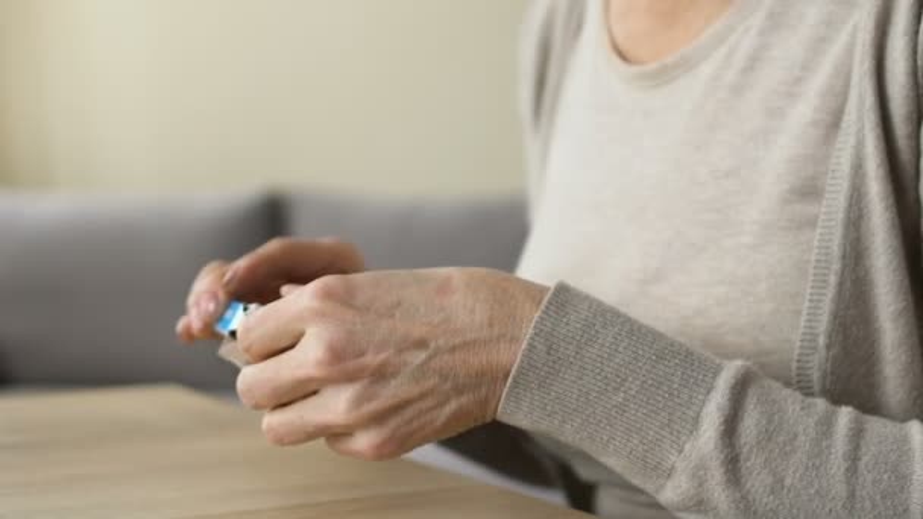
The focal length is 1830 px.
In this picture, how far from the camera is the ribbed sleeve cuff?
Options: 16.2 inches | 9.3 inches | 28.1 inches | 48.8 inches
28.1 inches
Checking: how far is the blue blister pack @ [231, 331] from my camera right now?
Options: 19.2 inches | 11.9 inches | 31.0 inches | 50.2 inches
31.0 inches
depth from camera for the point at [712, 278]
Options: 24.1 inches | 33.9 inches
33.9 inches
Need depth of the point at [826, 334] from the camera.
Options: 66.6 inches | 15.1 inches | 31.7 inches
31.7 inches
What's the camera depth reading for the point at [782, 264]?
Options: 16.3 inches | 32.9 inches
32.9 inches
For this image, determine the depth of the point at [784, 126].
Options: 19.1 inches | 33.5 inches
33.5 inches
